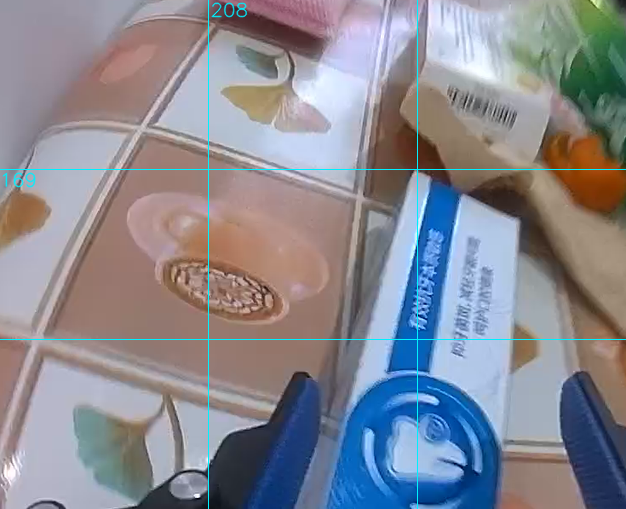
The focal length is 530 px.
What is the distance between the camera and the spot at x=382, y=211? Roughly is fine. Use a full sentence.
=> The spot at x=382, y=211 lies at roughly 22 centimeters from the camera.
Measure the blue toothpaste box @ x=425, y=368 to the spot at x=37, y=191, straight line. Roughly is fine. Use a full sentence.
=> Going straight from the blue toothpaste box @ x=425, y=368 to the spot at x=37, y=191 covers 16 centimeters.
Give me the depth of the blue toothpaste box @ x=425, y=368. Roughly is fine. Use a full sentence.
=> In this image, the depth of the blue toothpaste box @ x=425, y=368 is roughly 13 centimeters.
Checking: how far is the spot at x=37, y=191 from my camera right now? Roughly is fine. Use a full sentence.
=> The camera is separated from the spot at x=37, y=191 by 18 centimeters.
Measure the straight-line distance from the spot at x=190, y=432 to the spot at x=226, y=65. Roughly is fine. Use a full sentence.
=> The distance of the spot at x=190, y=432 from the spot at x=226, y=65 is about 18 centimeters.
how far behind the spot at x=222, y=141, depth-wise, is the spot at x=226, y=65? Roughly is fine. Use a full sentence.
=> Along the optical axis, the spot at x=226, y=65 is offset behind the spot at x=222, y=141 by 3 centimeters.
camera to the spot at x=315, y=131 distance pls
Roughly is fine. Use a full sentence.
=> The spot at x=315, y=131 is at a depth of 24 centimeters.
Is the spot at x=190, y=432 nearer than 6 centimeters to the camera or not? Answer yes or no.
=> No.
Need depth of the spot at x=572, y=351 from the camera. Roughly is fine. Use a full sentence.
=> The estimated depth of the spot at x=572, y=351 from the camera is 19 centimeters.
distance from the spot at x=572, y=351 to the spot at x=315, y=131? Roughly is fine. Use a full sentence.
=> The 3D distance between the spot at x=572, y=351 and the spot at x=315, y=131 comes to 15 centimeters.
